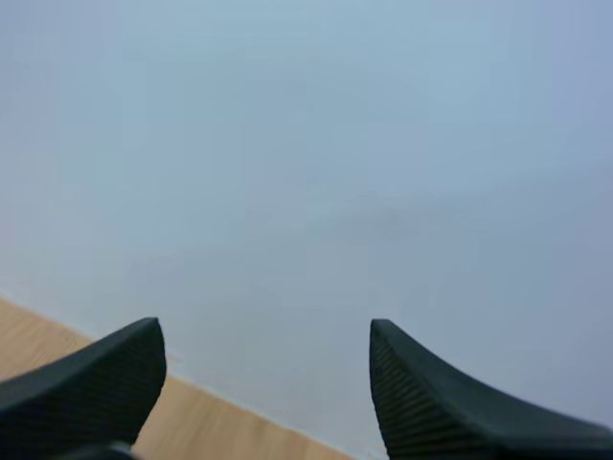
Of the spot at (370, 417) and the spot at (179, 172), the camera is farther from the spot at (370, 417).
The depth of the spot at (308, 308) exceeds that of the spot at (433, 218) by 64 mm.
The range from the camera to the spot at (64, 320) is 381 mm.
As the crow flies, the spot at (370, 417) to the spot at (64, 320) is 320 mm.
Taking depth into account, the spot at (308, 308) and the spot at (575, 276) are 164 mm apart.
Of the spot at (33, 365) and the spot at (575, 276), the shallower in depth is the spot at (575, 276).
